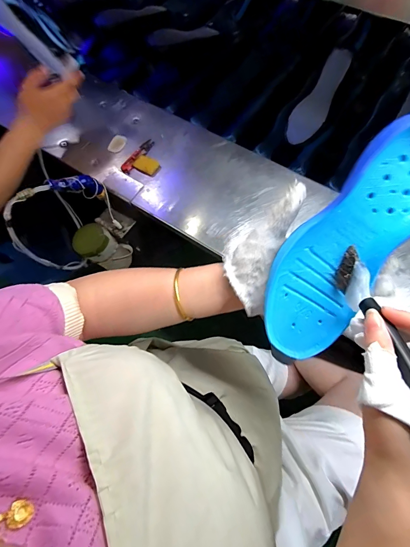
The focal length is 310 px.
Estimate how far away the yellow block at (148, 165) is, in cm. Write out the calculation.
Opposite edges: (135, 159), (157, 172)
Actual size across the line of sight ≈ 5.6 cm
Size in pixels = √((157 - 135)² + (172 - 159)²) = 26 px
Depth = focal length × actual size / size in pixels = 310 × 5.6 / 26 = 66.8 cm
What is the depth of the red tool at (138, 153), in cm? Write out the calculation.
Opposite edges: (151, 139), (122, 172)
Actual size across the line of sight ≈ 9.7 cm
Size in pixels = √((151 - 122)² + (172 - 139)²) = 44 px
Depth = focal length × actual size / size in pixels = 310 × 9.7 / 44 = 68.3 cm
